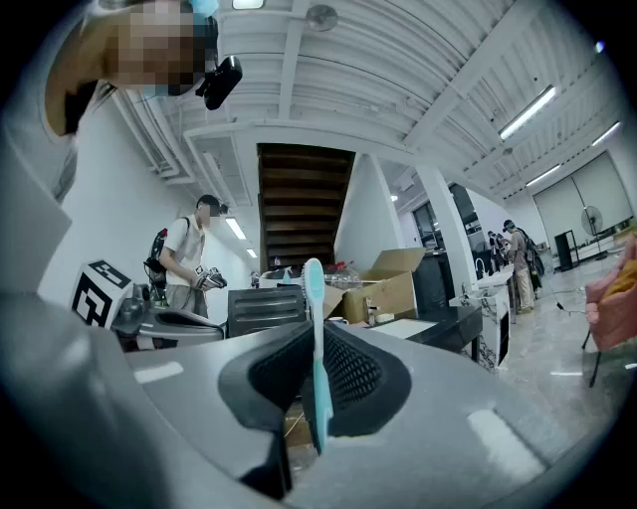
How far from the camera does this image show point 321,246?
9.243ft

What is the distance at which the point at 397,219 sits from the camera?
1.460 meters

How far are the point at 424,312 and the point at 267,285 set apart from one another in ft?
4.905

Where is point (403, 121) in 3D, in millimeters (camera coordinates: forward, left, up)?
(1379, -1060, 1604)

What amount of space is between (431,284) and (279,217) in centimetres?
217.0

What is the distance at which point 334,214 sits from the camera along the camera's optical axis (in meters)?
2.308

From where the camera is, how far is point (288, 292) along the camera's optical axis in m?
0.960

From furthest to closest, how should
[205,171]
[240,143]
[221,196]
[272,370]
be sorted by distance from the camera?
[221,196]
[205,171]
[240,143]
[272,370]

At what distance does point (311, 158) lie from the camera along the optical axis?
1696mm

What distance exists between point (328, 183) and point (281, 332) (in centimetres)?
216.7

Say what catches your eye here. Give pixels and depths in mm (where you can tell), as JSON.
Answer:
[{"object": "person", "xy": [184, 261]}, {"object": "toothbrush", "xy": [316, 339], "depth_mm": 105}]

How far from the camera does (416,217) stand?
6.433 metres

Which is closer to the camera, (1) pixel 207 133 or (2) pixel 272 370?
(2) pixel 272 370

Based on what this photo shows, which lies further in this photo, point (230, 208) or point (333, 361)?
point (230, 208)

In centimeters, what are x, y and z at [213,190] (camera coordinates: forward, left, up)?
(187.8, 153.9, 89.2)

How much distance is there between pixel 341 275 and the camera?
3.685 feet

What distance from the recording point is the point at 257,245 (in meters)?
4.301

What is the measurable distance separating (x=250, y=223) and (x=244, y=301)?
9.708ft
